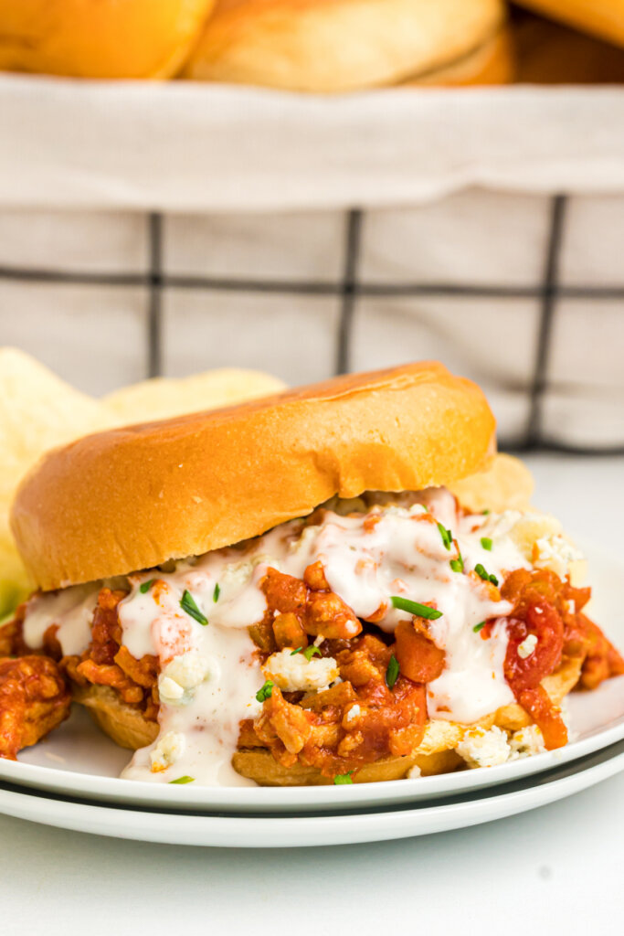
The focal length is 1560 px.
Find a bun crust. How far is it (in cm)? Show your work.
Location: (243, 471)
Endpoints: (15, 531), (486, 403)
Size in pixels = sqrt((486 - 15)^2 + (531 - 403)^2) = 488 px
True size ≈ 10.0 cm
Depth = focal length * true size / size in pixels = 1560 * 10.0 / 488 = 32.0 cm
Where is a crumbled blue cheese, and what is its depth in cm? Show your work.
Location: (301, 671)
Endpoints: (263, 668), (338, 675)
Size in pixels = sqrt((338 - 263)^2 + (675 - 668)^2) = 75 px
True size ≈ 1.5 cm
Depth = focal length * true size / size in pixels = 1560 * 1.5 / 75 = 31.2 cm
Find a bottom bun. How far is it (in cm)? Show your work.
Location: (372, 773)
Endpoints: (110, 736), (566, 695)
Size in pixels = sqrt((566 - 110)^2 + (736 - 695)^2) = 458 px
True size ≈ 9.1 cm
Depth = focal length * true size / size in pixels = 1560 * 9.1 / 458 = 31.0 cm
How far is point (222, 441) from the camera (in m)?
0.316
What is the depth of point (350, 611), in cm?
30.8
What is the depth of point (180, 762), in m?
0.304
